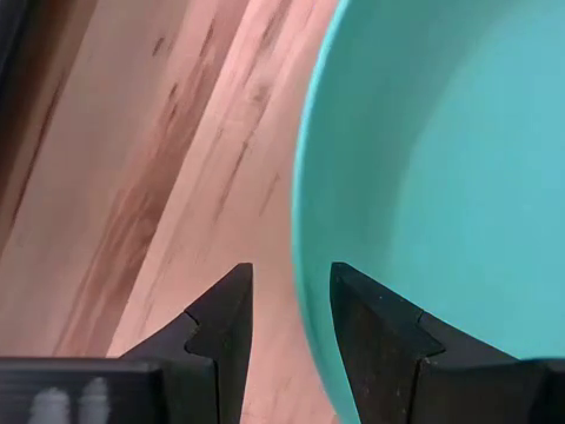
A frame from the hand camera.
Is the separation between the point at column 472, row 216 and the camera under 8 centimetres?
no

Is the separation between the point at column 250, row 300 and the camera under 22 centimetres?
yes

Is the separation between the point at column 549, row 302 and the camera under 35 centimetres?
yes

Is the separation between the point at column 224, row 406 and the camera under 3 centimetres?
no

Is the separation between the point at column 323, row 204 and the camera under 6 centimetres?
no

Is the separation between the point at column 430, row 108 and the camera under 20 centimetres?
yes

